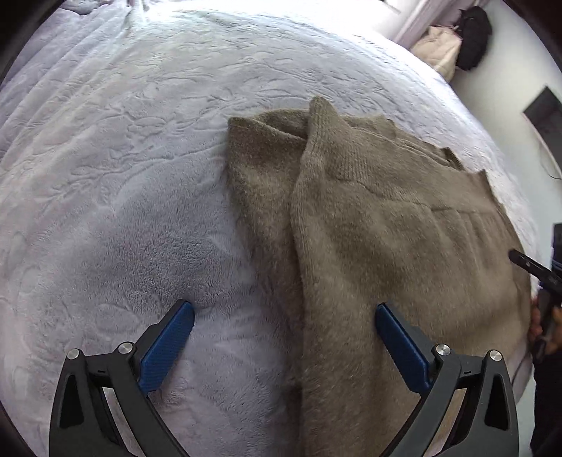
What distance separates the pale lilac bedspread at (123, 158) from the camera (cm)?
11.3 centimeters
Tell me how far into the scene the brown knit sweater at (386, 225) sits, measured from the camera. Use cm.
12.2 centimeters
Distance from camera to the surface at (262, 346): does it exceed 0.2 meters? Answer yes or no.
No
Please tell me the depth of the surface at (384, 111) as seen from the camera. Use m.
0.222 meters
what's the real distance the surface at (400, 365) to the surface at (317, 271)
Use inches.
2.3 inches
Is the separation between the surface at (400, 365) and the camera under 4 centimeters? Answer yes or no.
No
